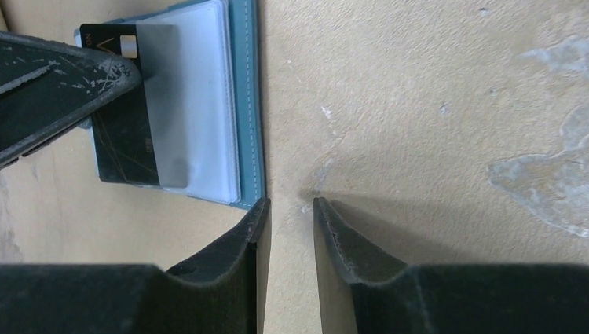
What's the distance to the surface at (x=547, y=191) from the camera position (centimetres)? 10 centimetres
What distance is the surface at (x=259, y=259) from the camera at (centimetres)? 10 centimetres
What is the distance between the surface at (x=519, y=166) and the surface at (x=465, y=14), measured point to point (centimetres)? 5 centimetres
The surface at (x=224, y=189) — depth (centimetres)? 17 centimetres
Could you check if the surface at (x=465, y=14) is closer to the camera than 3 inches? No
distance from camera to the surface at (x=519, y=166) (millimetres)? 107 millimetres
